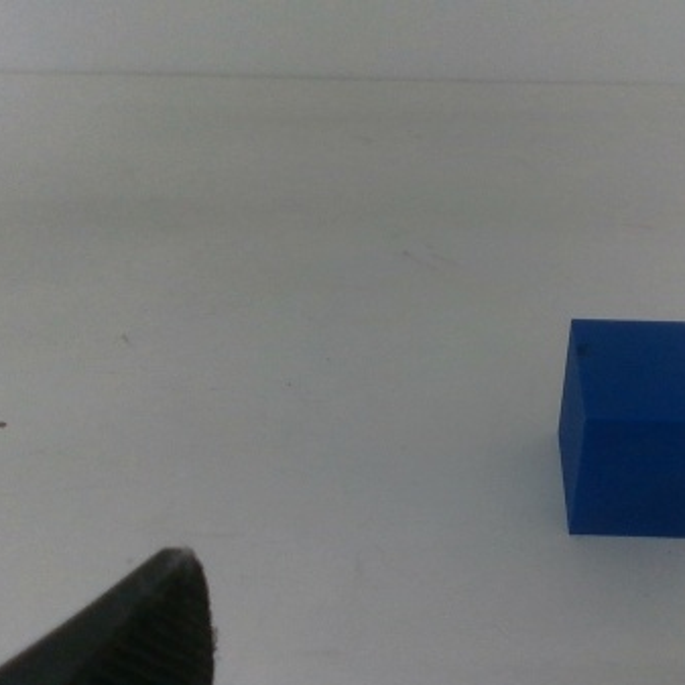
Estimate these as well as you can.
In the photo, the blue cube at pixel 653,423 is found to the right of the gripper.
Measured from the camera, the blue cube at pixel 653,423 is 10.7 inches away.
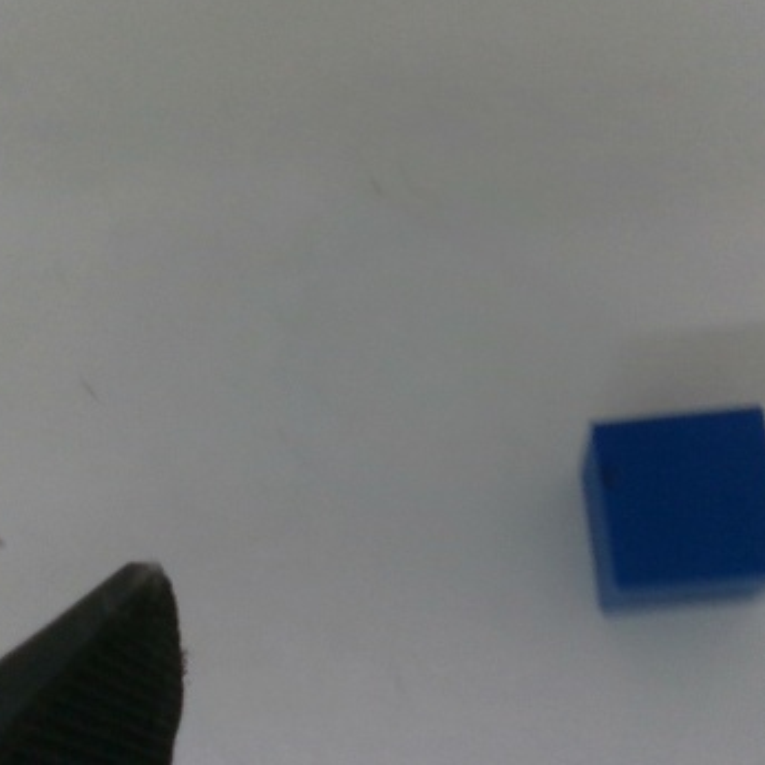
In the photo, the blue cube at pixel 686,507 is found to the right of the gripper.
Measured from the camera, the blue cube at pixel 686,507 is 11.2 inches away.
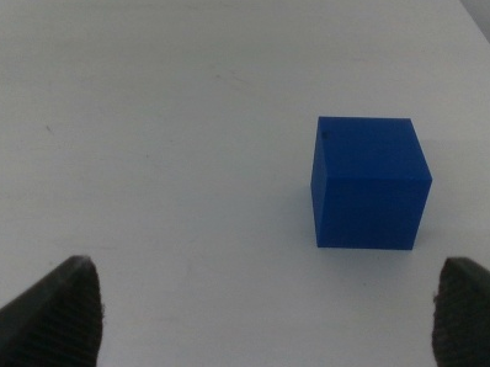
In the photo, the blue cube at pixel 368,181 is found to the right of the gripper.
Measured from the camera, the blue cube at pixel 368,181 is 10.7 inches away.
